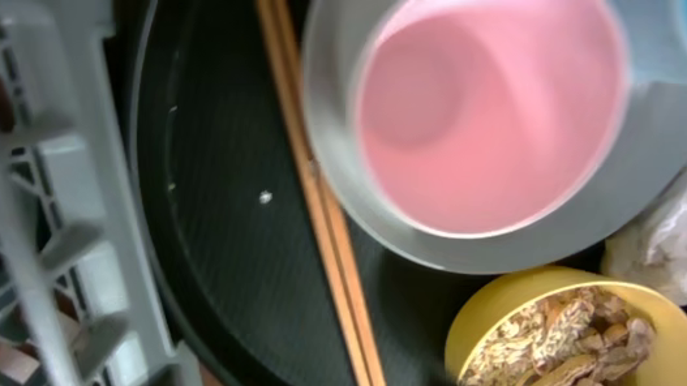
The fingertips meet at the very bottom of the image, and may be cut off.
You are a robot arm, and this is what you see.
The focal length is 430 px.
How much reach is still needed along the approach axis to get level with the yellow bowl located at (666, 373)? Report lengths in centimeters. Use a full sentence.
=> Ignoring sideways offset, the yellow bowl located at (666, 373) is ahead of the fingertips along the approach axis by 9.1 cm.
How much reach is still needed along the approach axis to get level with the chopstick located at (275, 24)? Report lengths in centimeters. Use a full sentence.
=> Ignoring sideways offset, the chopstick located at (275, 24) is ahead of the fingertips along the approach axis by 13.9 cm.
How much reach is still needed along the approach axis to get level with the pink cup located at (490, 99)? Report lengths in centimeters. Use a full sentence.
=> Ignoring sideways offset, the pink cup located at (490, 99) is ahead of the fingertips along the approach axis by 11.6 cm.
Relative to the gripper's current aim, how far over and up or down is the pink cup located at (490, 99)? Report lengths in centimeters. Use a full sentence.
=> For a straight-on approach to the pink cup located at (490, 99), shift the end effector 8.0 cm right and 4.5 cm up.
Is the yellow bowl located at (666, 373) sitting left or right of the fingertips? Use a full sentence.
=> To grasp the yellow bowl located at (666, 373), the jaws have to slide right.
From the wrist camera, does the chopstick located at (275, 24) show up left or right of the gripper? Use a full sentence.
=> To bring the tool in line with the chopstick located at (275, 24), nudge it left.
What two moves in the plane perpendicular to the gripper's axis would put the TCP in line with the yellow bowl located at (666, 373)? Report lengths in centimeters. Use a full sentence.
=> To line the gripper up with the yellow bowl located at (666, 373) in its own frame, it should move 18.5 cm right and 8.5 cm down.
